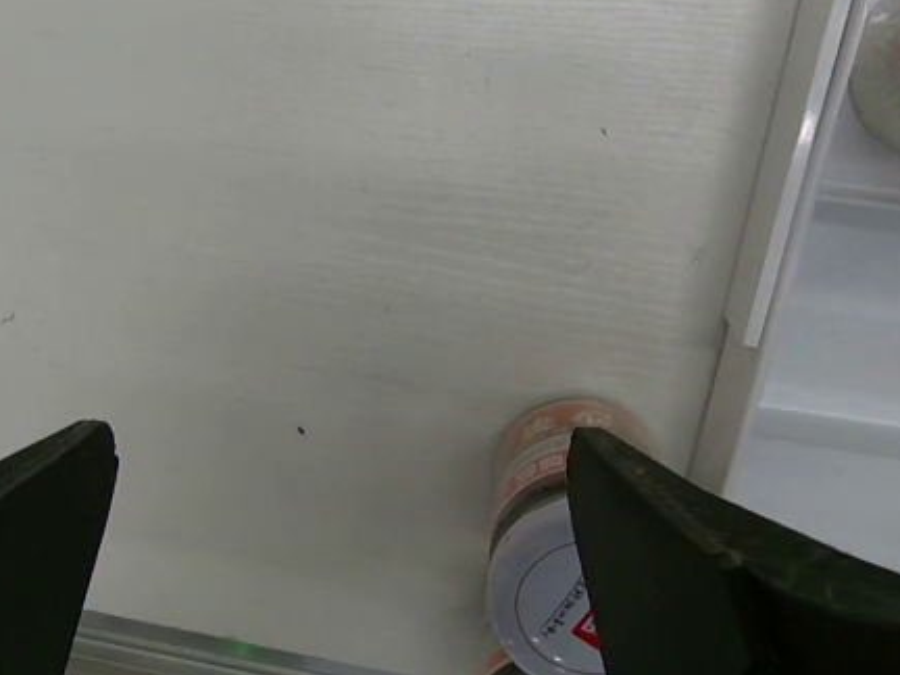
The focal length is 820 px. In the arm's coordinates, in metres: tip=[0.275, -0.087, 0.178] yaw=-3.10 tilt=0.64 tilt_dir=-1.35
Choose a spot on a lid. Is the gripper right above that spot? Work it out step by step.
Lid: at (540, 615)
Spot straight below the gripper: (415, 283)
Gap right in the image ≈ 0.046 m
Gap up in the image ≈ -0.080 m
Image right, in the arm's axes = (cos(yaw), sin(yaw)) = (cos(-3.10), sin(-3.10)) = (-0.999, -0.042)
Image up, in the arm's axes = (-sin(yaw), cos(yaw)) = (0.042, -0.999)
Move = gap right · image right + gap up · image up = 0.046 · (-0.999, -0.042) + (-0.080) · (0.042, -0.999) = (-0.049, 0.078) m
Goal = tip + move = (0.275, -0.087) + (-0.049, 0.078) = (0.226, -0.009) m
Distance to move = √((-0.049)² + 0.078²) = 0.092 m
Lined up (within 0.02 m)? 0.092 ≥ 0.02, so no
